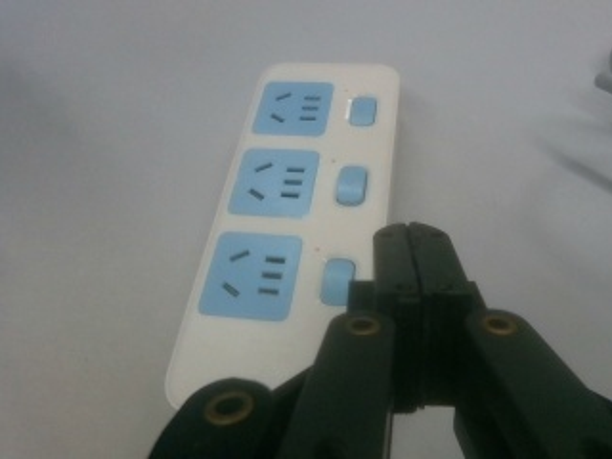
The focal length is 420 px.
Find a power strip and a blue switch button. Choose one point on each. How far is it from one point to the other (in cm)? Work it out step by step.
Power strip: pixel (301, 213), depth: about 16.9 cm
Blue switch button: pixel (339, 272), depth: about 15.6 cm
Gap in the image plane: about 2.8 cm
Depth gap = 16.9 - 15.6 = 1.3 cm
Total distance = sqrt(gap in the image plane^2 + depth gap^2) = sqrt(2.8^2 + 1.3^2) = 3.1 cm
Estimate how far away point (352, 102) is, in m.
0.197
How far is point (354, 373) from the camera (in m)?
0.061
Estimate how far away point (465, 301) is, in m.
0.081
